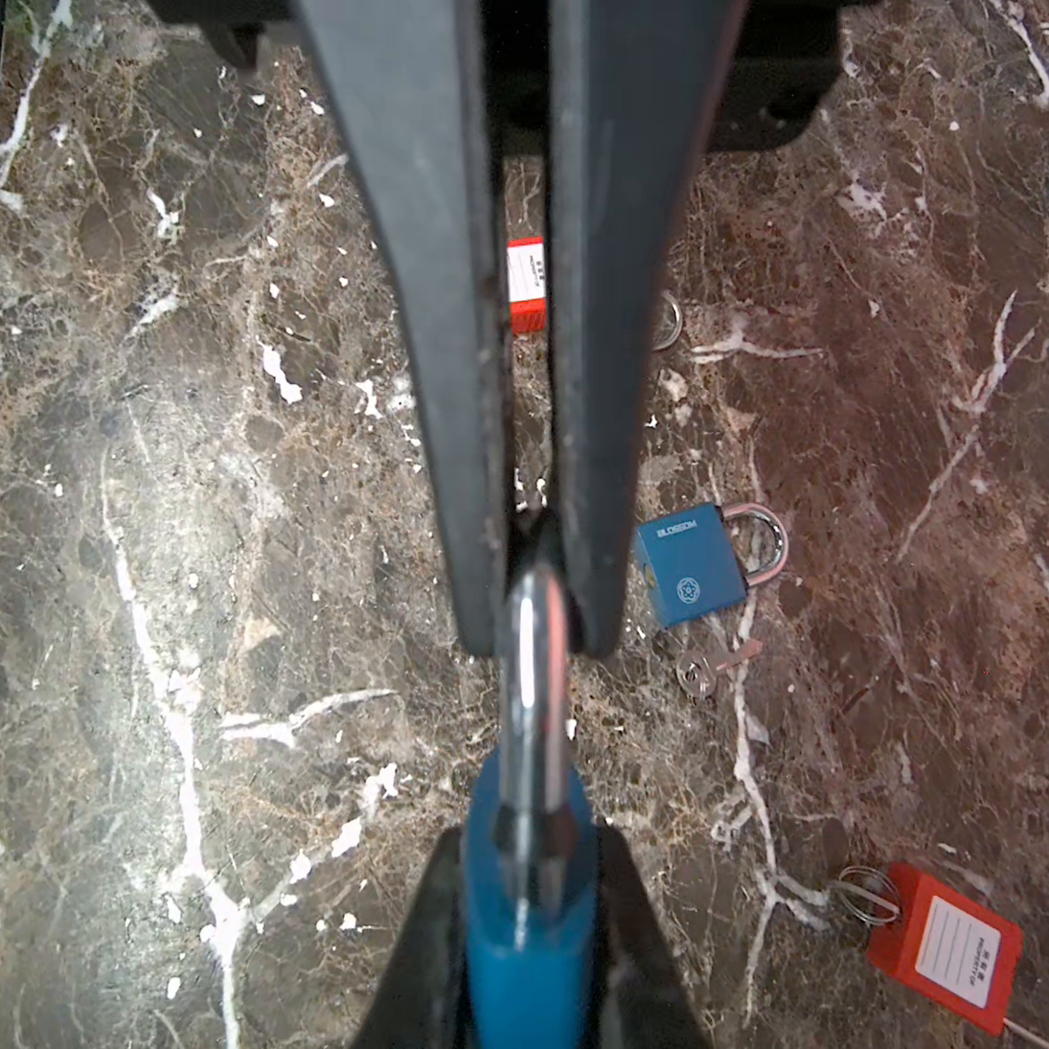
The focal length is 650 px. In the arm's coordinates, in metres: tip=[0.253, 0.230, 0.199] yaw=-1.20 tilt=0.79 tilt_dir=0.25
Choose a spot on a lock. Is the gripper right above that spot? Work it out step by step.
Lock: at (697, 580)
Where the gripper would land: (461, 766)
Gap right in the picture ≈ 0.102 m
Gap up in the picture ≈ 0.072 m
Picture right, in the arm's axes = (cos(yaw), sin(yaw)) = (cos(-1.20), sin(-1.20)) = (0.362, -0.932)
Picture up, in the arm's axes = (-sin(yaw), cos(yaw)) = (0.932, 0.362)
Move = gap right * picture right + gap up * picture up = 0.102 * (0.362, -0.932) + 0.072 * (0.932, 0.362) = (0.104, -0.069) m
New position = tip + move = (0.253, 0.230) + (0.104, -0.069) = (0.357, 0.161) m
Distance to move = sqrt(0.104^2 + (-0.069)^2) = 0.125 m
Lined up (within 0.02 m)? 0.125 >= 0.02, so no
